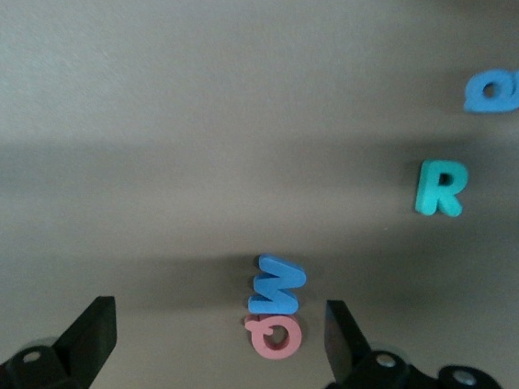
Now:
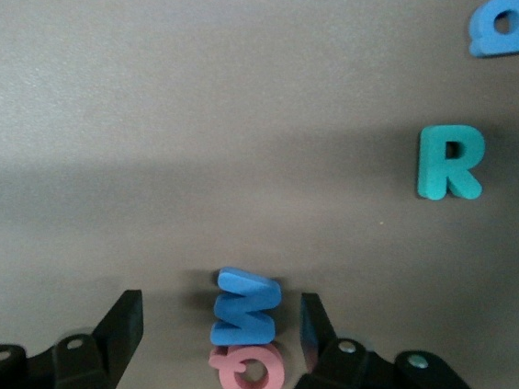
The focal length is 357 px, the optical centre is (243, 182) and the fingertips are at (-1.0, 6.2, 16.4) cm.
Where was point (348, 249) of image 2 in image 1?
[359, 246]
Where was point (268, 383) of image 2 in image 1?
[289, 344]
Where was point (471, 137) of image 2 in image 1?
[459, 171]
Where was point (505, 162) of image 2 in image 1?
[480, 191]
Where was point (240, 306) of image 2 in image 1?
[274, 284]
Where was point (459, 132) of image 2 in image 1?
[451, 167]
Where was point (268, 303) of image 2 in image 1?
[295, 284]
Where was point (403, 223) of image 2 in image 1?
[403, 230]
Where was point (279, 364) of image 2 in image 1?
[298, 330]
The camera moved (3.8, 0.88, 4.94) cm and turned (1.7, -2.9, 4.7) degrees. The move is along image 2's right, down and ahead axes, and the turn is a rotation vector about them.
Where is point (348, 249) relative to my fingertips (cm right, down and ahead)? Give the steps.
In image 1: (359, 246)
Lens distortion: small
Corrected for the turn = (359, 246) rotated by (-1.7, 2.9, -4.7) degrees = (385, 248)
Disparity in x = 385 - 348 = 37 px
Pixels from centre = 385 - 243 = 142 px
Depth = (focal length * move right - pixels from centre * move ahead) / disparity = (357 * 3.8 - 142 * 4.94) / 37 = (1356.6 - 701.48) / 37 = 655.12 / 37 = 17.7 cm
Right of the camera = (x - centre x) * depth / focal length = (348 - 243) * 17.7 / 357 = 5.2 cm
Down from the camera = (y - centre y) * depth / focal length = (249 - 182) * 17.7 / 357 = 3.3 cm
From the fingertips = (right, down, depth) - fingertips = (5.2, 3.3, 17.7) - (-1.0, 6.2, 16.4) = (6.2, -2.9, 1.3) cm
Between the fingers? no
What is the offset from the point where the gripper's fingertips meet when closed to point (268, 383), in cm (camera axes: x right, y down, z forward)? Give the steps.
In image 1: (289, 344)
Lens distortion: small
Corrected for the turn = (289, 344) rotated by (-1.7, 2.9, -4.7) degrees = (322, 353)
Disparity in x = 322 - 268 = 54 px
Pixels from centre = 322 - 243 = 79 px
Depth = (focal length * move right - pixels from centre * move ahead) / disparity = (357 * 3.8 - 79 * 4.94) / 54 = (1356.6 - 390.26) / 54 = 966.34 / 54 = 17.9 cm
Right of the camera = (x - centre x) * depth / focal length = (268 - 243) * 17.9 / 357 = 1.3 cm
Down from the camera = (y - centre y) * depth / focal length = (383 - 182) * 17.9 / 357 = 10.1 cm
From the fingertips = (right, down, depth) - fingertips = (1.3, 10.1, 17.9) - (-1.0, 6.2, 16.4) = (2.3, 3.9, 1.5) cm
Between the fingers? no
